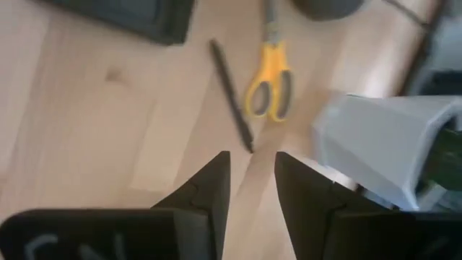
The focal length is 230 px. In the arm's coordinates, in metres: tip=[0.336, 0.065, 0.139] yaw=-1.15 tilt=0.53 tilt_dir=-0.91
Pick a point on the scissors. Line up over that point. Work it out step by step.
Scissors: at (271, 83)
Going straight down, the gripper lands at: (167, 117)
Gap right in the picture ~ 0.128 m
Gap up in the picture ~ 0.032 m
Picture right, in the arm's axes = (cos(yaw), sin(yaw)) = (cos(-1.15), sin(-1.15)) = (0.408, -0.913)
Picture up, in the arm's axes = (-sin(yaw), cos(yaw)) = (0.913, 0.408)
Move = gap right * picture right + gap up * picture up = 0.128 * (0.408, -0.913) + 0.032 * (0.913, 0.408) = (0.081, -0.104) m
Goal = tip + move = (0.336, 0.065) + (0.081, -0.104) = (0.417, -0.039) m
Length of the move = sqrt(0.081**2 + (-0.104)**2) = 0.132 m
Lined up to begin with (within 0.02 m)? 0.132 >= 0.02, so no
